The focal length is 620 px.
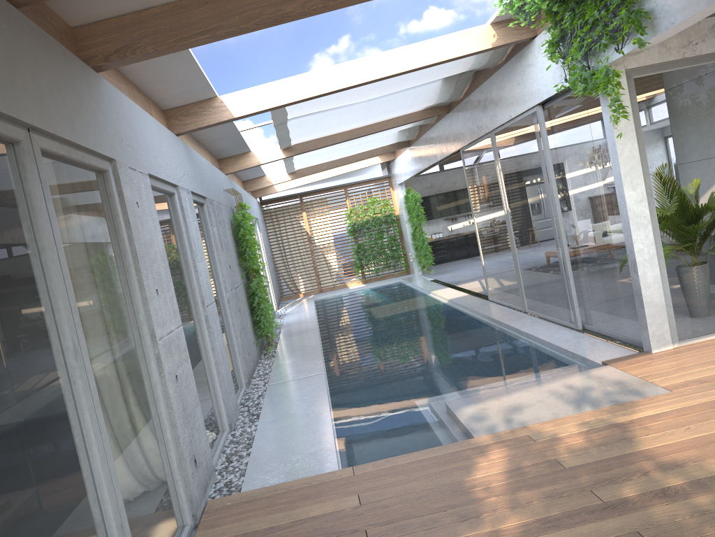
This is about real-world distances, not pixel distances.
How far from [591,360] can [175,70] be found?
4786 millimetres

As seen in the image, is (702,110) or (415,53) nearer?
(702,110)

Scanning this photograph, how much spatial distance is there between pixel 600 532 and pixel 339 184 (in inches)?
648

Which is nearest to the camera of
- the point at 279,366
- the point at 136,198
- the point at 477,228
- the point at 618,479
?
the point at 618,479

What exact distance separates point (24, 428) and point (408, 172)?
14.4 meters

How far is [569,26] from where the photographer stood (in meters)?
5.73

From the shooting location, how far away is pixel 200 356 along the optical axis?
226 inches

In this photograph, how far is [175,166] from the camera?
19.9 ft

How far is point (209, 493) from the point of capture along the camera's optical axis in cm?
465

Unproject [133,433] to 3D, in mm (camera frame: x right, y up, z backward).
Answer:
(-1261, -931, -3490)

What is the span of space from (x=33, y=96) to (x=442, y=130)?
31.7ft

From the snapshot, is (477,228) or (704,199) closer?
(704,199)

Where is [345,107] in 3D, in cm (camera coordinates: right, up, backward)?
(-17, 239, -921)

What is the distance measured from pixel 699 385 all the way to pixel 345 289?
14165 mm

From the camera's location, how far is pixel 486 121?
30.2 feet

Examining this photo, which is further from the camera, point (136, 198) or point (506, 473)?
point (136, 198)

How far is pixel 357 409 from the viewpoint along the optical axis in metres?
6.32

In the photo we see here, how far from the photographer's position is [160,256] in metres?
4.67

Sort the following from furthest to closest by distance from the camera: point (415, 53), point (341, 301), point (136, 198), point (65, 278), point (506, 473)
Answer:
point (341, 301), point (415, 53), point (136, 198), point (506, 473), point (65, 278)

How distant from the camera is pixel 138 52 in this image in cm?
406

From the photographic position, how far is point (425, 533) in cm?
342

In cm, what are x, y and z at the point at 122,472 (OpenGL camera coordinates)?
(-121, -105, -320)

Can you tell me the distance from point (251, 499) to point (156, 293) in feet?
5.24
